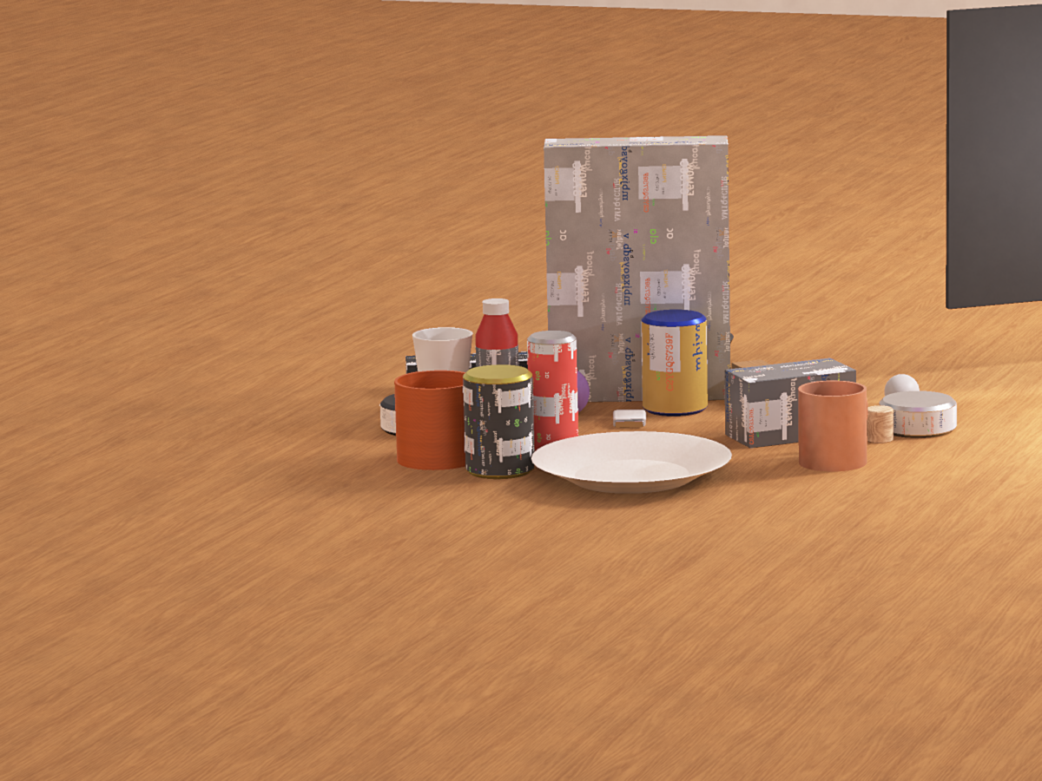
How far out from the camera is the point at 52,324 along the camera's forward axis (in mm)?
4668

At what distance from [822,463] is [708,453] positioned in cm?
12.2

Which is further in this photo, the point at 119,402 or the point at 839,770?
the point at 119,402

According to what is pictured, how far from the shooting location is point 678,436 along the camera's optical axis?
3929 mm

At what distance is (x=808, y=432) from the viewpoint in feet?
12.664

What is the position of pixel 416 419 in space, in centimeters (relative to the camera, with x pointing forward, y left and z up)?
(389.6, 11.3, -3.1)

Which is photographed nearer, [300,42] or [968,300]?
[968,300]

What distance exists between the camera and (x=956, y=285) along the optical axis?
13.542 ft

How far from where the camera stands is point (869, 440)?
3973 millimetres

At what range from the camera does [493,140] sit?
5964 mm

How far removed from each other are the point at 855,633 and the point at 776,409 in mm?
693

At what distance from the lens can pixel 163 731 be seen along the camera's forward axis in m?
3.081

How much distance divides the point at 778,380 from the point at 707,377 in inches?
7.48

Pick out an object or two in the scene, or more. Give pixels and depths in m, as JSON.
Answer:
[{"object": "box", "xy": [773, 399], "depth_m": 3.958}]

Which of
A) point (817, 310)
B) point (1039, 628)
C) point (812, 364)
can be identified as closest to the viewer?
point (1039, 628)

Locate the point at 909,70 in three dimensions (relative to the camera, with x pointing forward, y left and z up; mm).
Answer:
(6588, -707, 582)

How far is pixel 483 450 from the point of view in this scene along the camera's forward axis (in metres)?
3.853

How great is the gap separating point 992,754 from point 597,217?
129.8 cm
